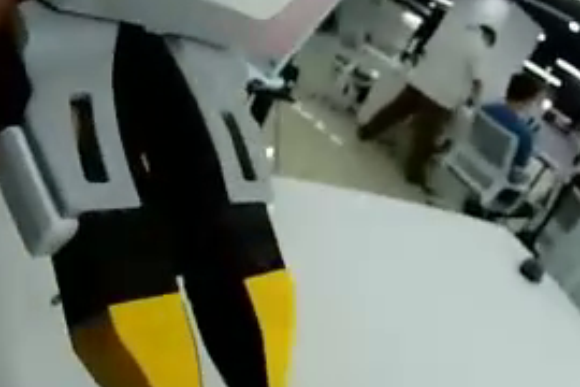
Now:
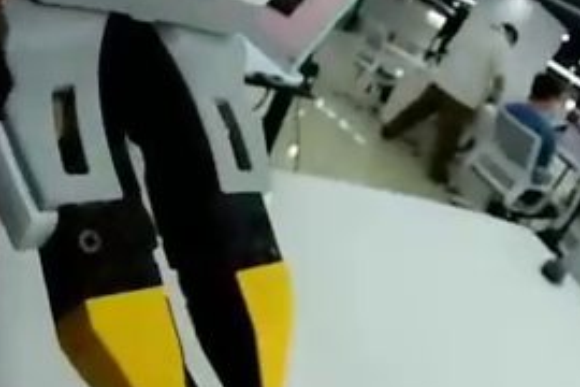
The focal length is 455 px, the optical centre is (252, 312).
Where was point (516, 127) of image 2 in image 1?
[493, 128]
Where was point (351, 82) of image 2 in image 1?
[328, 84]
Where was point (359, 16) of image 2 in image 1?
[337, 17]
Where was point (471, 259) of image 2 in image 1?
[450, 259]
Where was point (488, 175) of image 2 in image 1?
[465, 175]
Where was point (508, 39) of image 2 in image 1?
[485, 40]
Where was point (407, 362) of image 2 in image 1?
[389, 361]
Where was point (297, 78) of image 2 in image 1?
[278, 82]
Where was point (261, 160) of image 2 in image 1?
[263, 170]
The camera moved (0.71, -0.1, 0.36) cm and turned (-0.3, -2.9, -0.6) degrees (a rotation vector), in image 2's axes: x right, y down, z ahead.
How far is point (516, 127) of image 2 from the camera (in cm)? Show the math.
In image 1: (493, 128)
Lens distortion: too large to triangulate
Depth ≈ 236.7 cm
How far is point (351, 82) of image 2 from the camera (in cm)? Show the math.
In image 1: (328, 84)
Lens distortion: too large to triangulate
Depth ≈ 420.5 cm
